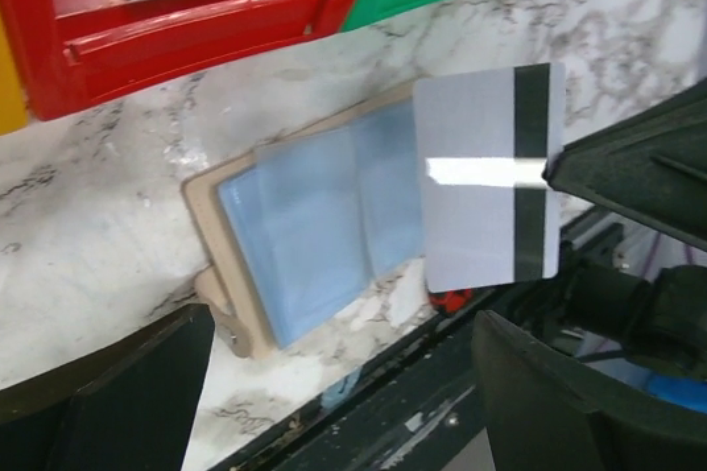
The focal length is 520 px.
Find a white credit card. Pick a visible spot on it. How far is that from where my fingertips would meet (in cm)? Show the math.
Where the fingertips would meet: pixel (336, 323), depth ≈ 14.9 cm
White credit card: pixel (488, 125), depth ≈ 18.9 cm
Forward = object depth - fingertip depth = 18.9 - 14.9 = 4.0 cm
Right of the fingertips ≈ 5.4 cm
Down from the fingertips ≈ -6.7 cm
Total distance = √(forward² + right² + down²) = √(4.0² + 5.4² + (-6.7)²) = 9.5 cm
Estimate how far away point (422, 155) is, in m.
0.197
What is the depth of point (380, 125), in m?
0.285
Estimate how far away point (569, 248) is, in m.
0.471
